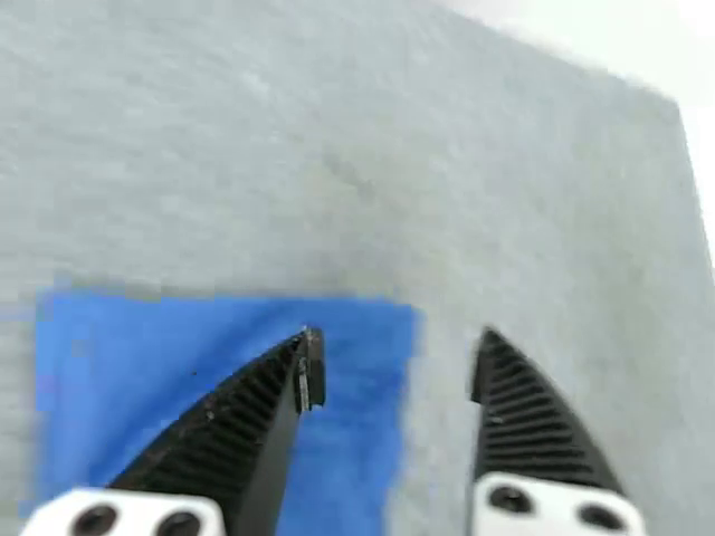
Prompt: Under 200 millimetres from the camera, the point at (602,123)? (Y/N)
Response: N

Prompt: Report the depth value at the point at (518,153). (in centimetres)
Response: 39.7 centimetres

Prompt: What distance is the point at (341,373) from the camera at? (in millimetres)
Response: 283 millimetres

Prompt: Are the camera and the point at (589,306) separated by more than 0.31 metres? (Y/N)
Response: Y

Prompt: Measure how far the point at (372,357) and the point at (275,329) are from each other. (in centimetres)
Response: 6.2 centimetres

